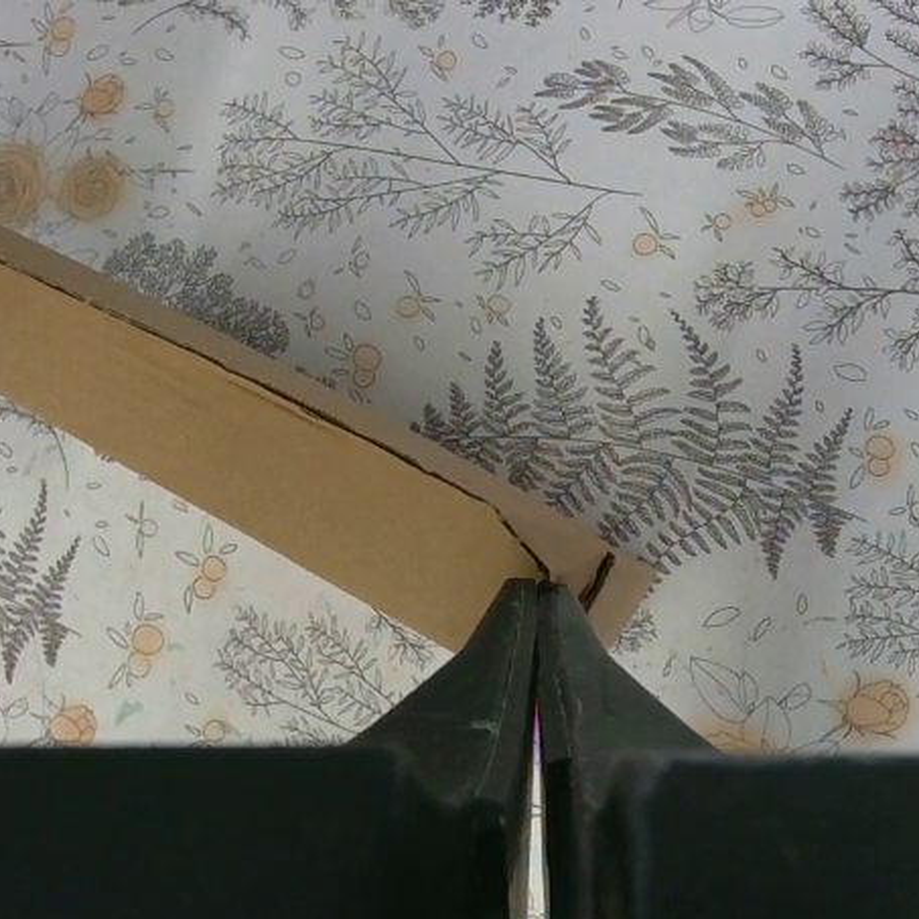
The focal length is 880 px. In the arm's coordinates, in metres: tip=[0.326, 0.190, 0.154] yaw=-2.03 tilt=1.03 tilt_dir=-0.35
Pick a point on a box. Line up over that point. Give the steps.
Box: at (374, 508)
Going straight down, the gripper lands at: (624, 613)
Error right in the image: about -0.034 m
Error up in the image: about 0.019 m
Image right, in the arm's axes = (cos(yaw), sin(yaw)) = (cos(-2.03), sin(-2.03)) = (-0.443, -0.896)
Image up, in the arm's axes = (-sin(yaw), cos(yaw)) = (0.896, -0.443)
Move = error right * image right + error up * image up = -0.034 * (-0.443, -0.896) + 0.019 * (0.896, -0.443) = (0.032, 0.022) m
Target = tip + move = (0.326, 0.190) + (0.032, 0.022) = (0.358, 0.212) m
Distance to move = sqrt(0.032^2 + 0.022^2) = 0.039 m
Lined up before moving (within 0.02 m)? 0.039 >= 0.02, so no
